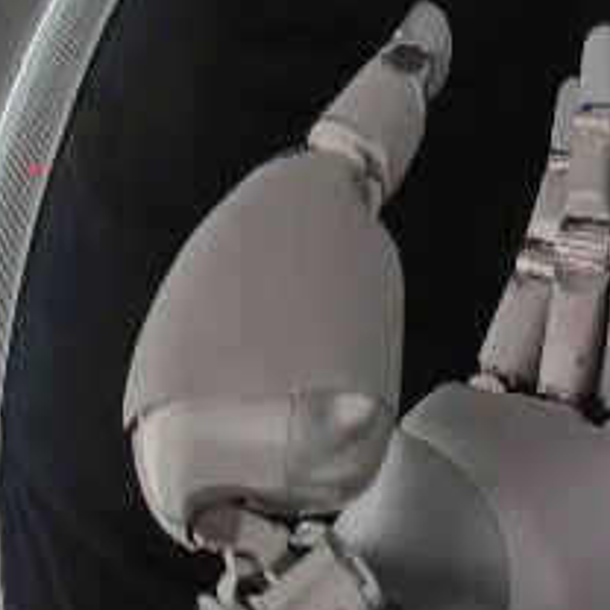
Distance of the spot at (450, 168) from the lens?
About 671 mm.
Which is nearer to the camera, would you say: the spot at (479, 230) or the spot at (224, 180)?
The spot at (479, 230).
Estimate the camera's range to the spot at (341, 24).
About 823 mm.
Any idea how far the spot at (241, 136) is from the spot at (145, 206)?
About 348 mm.
